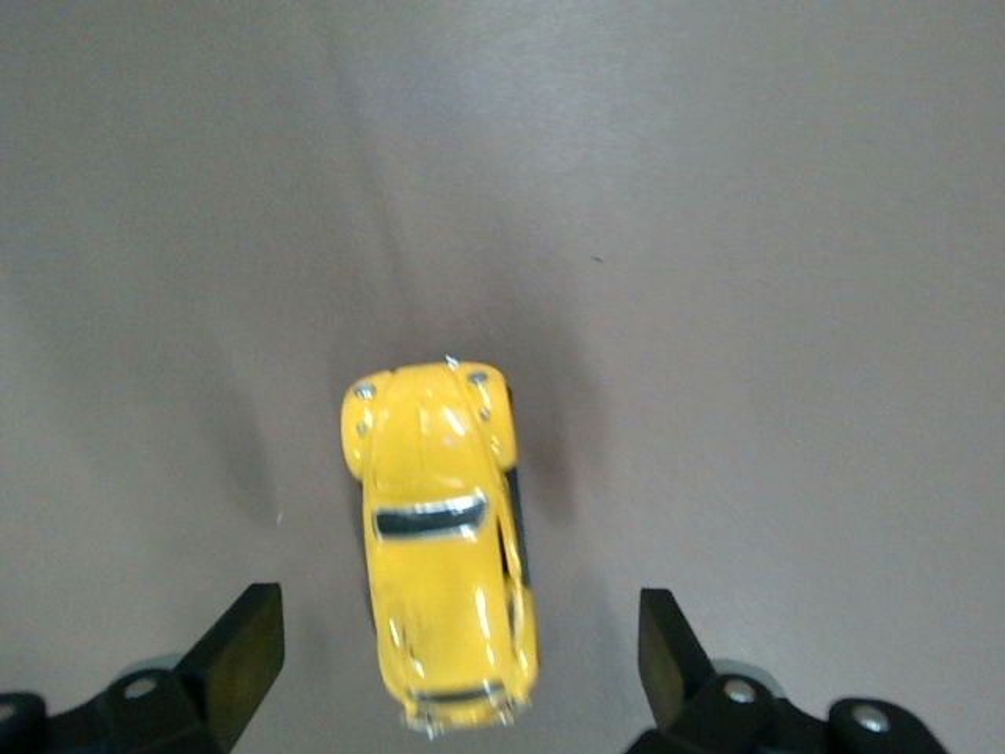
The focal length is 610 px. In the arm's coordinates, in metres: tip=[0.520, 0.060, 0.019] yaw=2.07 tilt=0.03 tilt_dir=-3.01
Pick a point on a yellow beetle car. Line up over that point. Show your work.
Yellow beetle car: at (427, 428)
Going straight down, the gripper lands at: (466, 600)
Offset right in the picture ≈ -0.008 m
Offset up in the picture ≈ 0.048 m
Picture right, in the arm's axes = (cos(yaw), sin(yaw)) = (cos(2.07), sin(2.07)) = (-0.479, 0.878)
Picture up, in the arm's axes = (-sin(yaw), cos(yaw)) = (-0.878, -0.479)
Move = offset right × picture right + offset up × picture up = -0.008 × (-0.479, 0.878) + 0.048 × (-0.878, -0.479) = (-0.038, -0.030) m
New position = tip + move = (0.520, 0.060) + (-0.038, -0.030) = (0.482, 0.030) m
Length of the move = √((-0.038)² + (-0.030)²) = 0.048 m
Lined up to begin with (within 0.02 m)? 0.048 ≥ 0.02, so no
